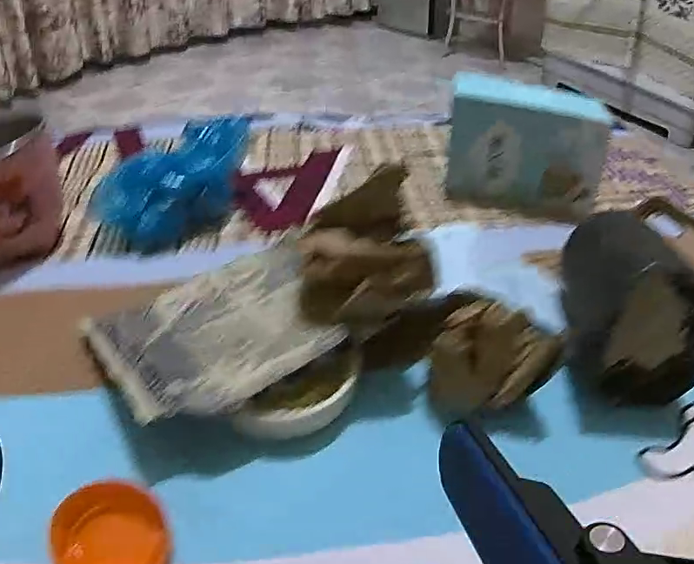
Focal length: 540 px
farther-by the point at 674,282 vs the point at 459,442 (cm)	9.1
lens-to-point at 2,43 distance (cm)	165.6
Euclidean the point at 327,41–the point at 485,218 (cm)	243.7
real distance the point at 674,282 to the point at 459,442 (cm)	15.0
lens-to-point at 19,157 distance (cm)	23.2
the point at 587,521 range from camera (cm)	17.4
